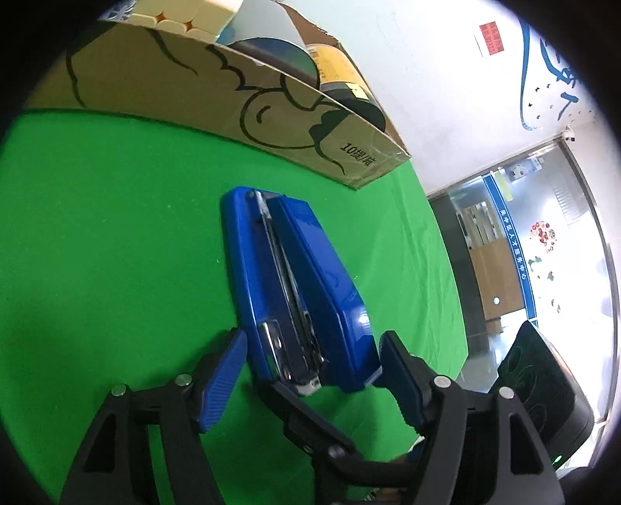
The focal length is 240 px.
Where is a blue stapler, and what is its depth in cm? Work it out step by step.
Pixel: (302, 312)
Opposite edges: (236, 304), (349, 276)
Apparent size = sqrt((349 - 236)^2 + (304 - 276)^2) = 116 px
Actual size ≈ 6.4 cm
Depth = focal length * actual size / apparent size = 240 * 6.4 / 116 = 13.2 cm
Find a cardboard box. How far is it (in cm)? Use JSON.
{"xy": [296, 118], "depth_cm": 15.0}
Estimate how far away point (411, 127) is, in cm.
126.9
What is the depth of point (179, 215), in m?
0.12
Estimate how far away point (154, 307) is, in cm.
9.7
